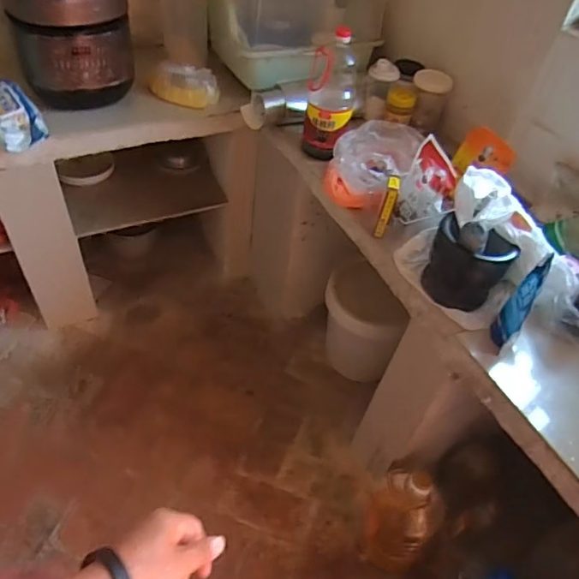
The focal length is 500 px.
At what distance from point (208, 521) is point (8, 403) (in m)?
0.683

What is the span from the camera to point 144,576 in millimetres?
377

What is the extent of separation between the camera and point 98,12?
117.4cm

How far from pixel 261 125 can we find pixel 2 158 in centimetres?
63.5

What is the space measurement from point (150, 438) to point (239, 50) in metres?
1.088

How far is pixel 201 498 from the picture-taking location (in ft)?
4.349

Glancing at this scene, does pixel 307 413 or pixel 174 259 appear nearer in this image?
pixel 307 413

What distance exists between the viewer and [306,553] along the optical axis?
50.01 inches

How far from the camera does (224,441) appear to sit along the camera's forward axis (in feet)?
4.672

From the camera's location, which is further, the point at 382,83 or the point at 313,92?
the point at 382,83

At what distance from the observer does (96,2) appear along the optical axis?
1159mm

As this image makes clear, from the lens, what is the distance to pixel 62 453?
1.362m

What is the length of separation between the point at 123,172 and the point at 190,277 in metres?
0.415

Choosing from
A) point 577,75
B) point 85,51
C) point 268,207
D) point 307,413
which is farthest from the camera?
point 268,207

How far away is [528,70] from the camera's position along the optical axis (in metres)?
1.130

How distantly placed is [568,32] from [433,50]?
0.353m

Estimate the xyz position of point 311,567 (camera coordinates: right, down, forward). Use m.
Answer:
(0.055, 0.694, 1.250)

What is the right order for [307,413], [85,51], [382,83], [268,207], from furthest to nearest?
1. [268,207]
2. [307,413]
3. [382,83]
4. [85,51]

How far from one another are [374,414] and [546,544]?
476 mm

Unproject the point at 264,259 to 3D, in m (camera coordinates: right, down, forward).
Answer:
(-0.088, -0.106, 1.750)

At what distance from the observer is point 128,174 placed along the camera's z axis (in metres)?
1.649

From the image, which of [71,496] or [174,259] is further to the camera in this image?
[174,259]

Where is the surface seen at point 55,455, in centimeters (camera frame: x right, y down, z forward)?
(-63.4, 44.9, 135.6)
